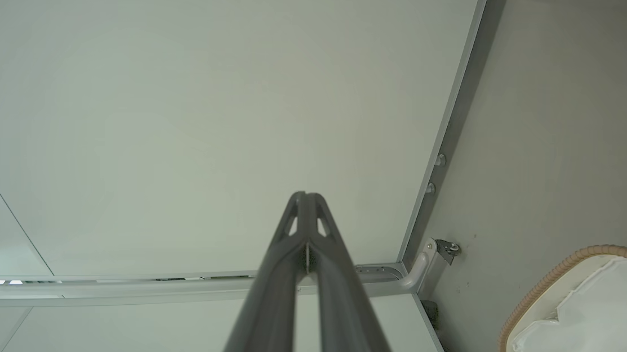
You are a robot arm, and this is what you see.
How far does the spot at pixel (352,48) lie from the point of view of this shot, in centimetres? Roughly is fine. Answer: approximately 60 centimetres
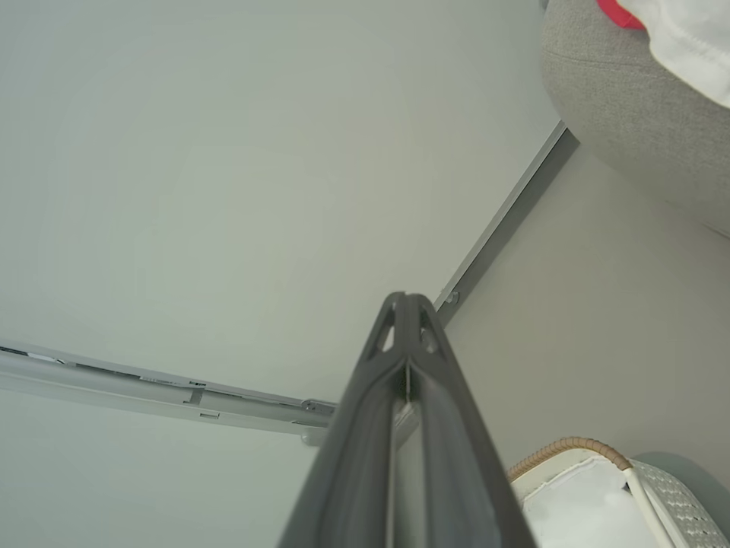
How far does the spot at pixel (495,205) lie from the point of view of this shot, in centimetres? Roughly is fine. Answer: approximately 71 centimetres
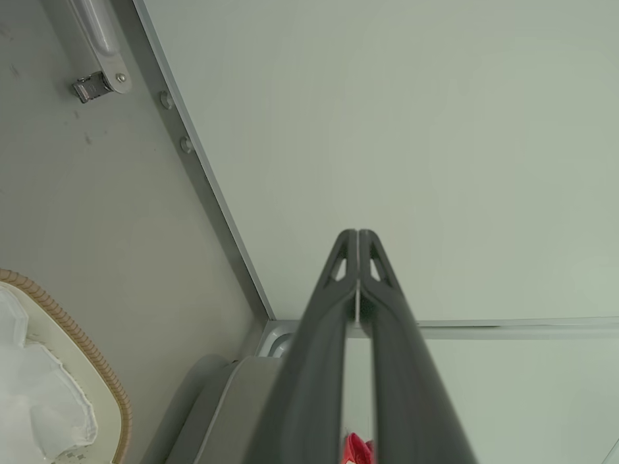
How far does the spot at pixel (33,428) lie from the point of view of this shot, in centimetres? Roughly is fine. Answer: approximately 41 centimetres
